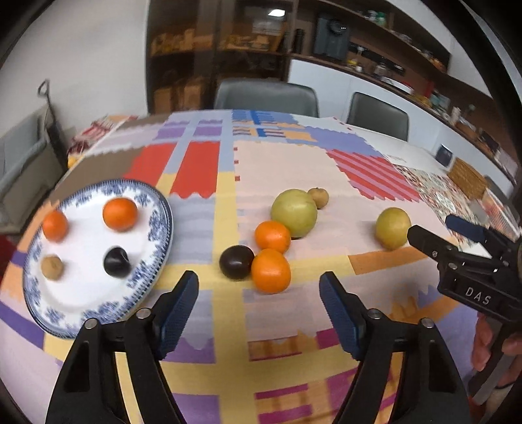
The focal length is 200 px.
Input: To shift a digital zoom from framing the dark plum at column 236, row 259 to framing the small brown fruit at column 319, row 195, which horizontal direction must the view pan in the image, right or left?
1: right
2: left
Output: 1
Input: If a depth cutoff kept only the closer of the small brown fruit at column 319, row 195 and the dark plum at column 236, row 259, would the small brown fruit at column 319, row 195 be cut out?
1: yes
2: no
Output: 1
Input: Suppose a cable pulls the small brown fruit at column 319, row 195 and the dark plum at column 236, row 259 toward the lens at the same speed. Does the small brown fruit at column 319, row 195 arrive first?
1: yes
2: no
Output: 2
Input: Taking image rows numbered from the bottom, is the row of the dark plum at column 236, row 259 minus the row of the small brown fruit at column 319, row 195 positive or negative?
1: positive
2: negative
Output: 2
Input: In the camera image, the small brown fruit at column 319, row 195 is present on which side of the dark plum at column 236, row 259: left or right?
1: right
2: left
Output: 1
